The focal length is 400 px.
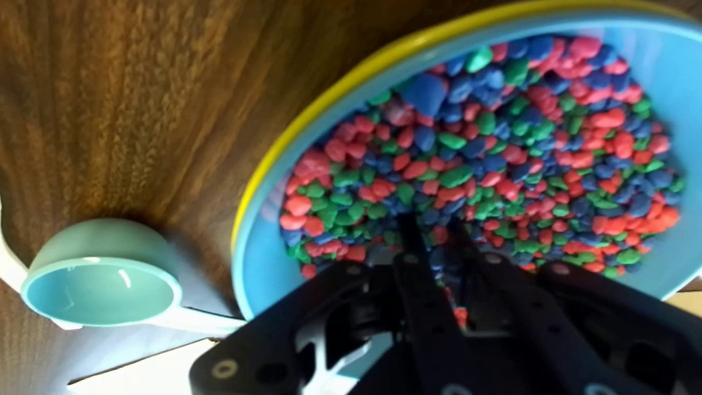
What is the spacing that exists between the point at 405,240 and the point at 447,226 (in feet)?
0.068

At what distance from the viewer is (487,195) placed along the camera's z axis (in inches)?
5.90

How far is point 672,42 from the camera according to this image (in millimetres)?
100

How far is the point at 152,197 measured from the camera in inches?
7.50

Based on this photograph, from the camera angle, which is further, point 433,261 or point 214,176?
point 214,176

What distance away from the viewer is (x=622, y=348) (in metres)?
0.103

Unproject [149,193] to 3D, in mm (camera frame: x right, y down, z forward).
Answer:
(-96, -3, 189)

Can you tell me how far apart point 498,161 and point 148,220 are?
0.542 feet

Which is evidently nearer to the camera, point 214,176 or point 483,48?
point 483,48

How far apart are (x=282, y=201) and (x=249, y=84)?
5.3 centimetres

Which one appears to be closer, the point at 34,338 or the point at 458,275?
the point at 458,275

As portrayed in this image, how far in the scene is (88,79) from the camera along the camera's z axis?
148 mm

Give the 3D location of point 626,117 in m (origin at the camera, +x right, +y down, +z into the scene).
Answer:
(0.094, -0.028, 0.139)

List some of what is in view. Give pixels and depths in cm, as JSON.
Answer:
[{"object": "beans", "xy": [526, 159], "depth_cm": 14.4}]

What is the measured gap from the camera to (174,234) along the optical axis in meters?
0.209

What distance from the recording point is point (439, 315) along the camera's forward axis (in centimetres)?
9.3

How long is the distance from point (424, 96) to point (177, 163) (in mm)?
120

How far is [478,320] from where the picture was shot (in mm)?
125
